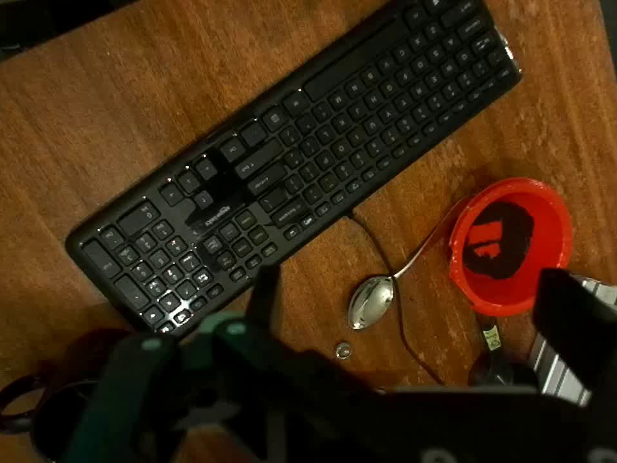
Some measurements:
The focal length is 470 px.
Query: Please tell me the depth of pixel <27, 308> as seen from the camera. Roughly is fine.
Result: 17 inches.
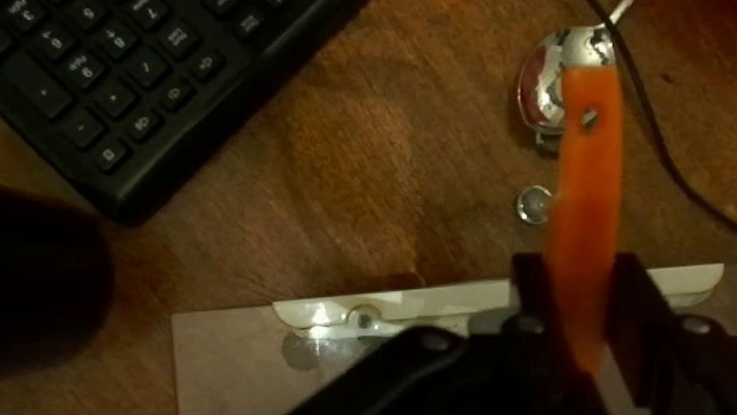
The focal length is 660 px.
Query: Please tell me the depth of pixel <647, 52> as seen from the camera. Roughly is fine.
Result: 13 inches.
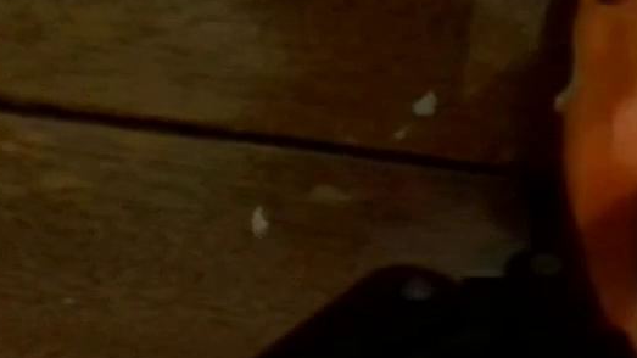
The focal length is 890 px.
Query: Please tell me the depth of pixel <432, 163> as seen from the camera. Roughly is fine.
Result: 7 inches.
